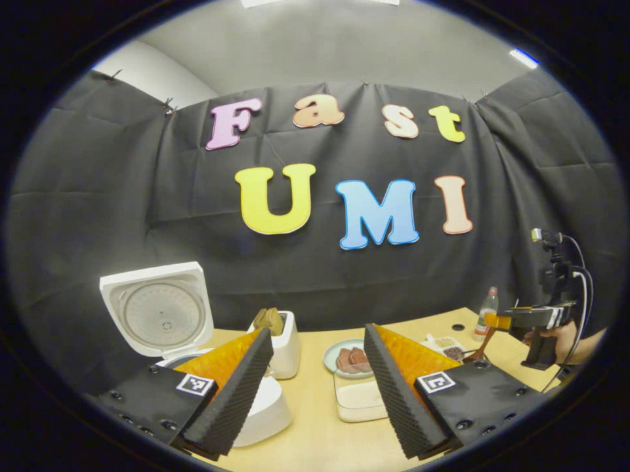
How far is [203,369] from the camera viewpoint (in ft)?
0.249

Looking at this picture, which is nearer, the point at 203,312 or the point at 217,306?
the point at 203,312

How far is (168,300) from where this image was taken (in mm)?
373

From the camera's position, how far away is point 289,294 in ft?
2.935

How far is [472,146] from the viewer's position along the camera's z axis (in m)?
0.771

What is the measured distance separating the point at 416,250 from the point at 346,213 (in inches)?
14.59

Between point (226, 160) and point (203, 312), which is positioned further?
point (226, 160)

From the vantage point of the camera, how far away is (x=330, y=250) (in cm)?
88.8

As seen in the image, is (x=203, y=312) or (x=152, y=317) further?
(x=203, y=312)

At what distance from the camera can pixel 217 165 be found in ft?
2.917

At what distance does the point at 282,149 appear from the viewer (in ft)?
2.899

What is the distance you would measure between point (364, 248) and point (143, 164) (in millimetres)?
1235

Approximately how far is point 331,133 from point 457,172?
0.665m

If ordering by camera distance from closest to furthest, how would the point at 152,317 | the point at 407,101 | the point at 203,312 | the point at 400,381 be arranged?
the point at 400,381, the point at 152,317, the point at 203,312, the point at 407,101

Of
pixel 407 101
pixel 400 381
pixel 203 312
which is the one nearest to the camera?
pixel 400 381

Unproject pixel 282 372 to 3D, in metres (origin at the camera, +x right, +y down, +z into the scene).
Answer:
(-0.097, 0.464, 0.498)

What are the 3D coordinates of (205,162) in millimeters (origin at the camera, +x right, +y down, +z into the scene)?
(-551, -424, 887)

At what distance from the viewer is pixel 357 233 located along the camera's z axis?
2.878ft

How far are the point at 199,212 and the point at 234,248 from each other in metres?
0.270

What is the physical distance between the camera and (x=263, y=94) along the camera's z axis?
2.947 ft

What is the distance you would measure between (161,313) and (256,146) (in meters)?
0.879

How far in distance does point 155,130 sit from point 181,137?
0.701 ft

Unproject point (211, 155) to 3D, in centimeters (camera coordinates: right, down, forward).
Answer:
(-51.8, -46.2, 88.9)
